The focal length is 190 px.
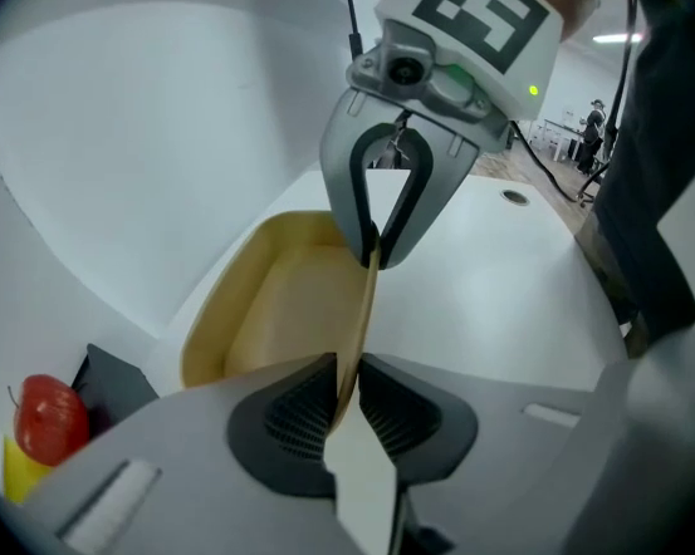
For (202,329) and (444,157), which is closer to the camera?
(444,157)

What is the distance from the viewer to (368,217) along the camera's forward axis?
11.7 centimetres

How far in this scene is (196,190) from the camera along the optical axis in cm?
36.4

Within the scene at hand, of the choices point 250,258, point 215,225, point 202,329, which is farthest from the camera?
point 215,225

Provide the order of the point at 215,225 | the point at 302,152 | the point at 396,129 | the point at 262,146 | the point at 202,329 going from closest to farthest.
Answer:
the point at 396,129 < the point at 202,329 < the point at 215,225 < the point at 262,146 < the point at 302,152

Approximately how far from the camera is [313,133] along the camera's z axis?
28.45 inches

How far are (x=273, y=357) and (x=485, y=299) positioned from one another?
0.726ft

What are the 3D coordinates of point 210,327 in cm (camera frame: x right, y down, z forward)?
(-11.3, 4.3, 13.7)

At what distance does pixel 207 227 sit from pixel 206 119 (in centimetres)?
28.4

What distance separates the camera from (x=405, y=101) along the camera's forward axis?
0.078 meters

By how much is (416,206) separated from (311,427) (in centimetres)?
13.3

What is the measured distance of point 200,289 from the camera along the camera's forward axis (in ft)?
0.823

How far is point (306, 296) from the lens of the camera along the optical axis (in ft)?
0.535

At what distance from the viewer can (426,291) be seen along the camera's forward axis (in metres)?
0.205

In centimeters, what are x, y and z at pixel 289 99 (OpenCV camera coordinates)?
(-22.9, -69.5, 54.7)

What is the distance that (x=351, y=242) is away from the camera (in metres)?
0.124

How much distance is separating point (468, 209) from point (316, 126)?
32.18 inches

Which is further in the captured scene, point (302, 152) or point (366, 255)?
point (302, 152)

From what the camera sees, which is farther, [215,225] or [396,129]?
[215,225]

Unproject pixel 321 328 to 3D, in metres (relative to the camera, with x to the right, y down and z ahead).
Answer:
(-0.021, 0.041, 0.150)

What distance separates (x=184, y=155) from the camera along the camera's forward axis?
30.3cm

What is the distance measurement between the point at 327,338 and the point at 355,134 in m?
0.142

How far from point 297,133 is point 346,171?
2.523 ft
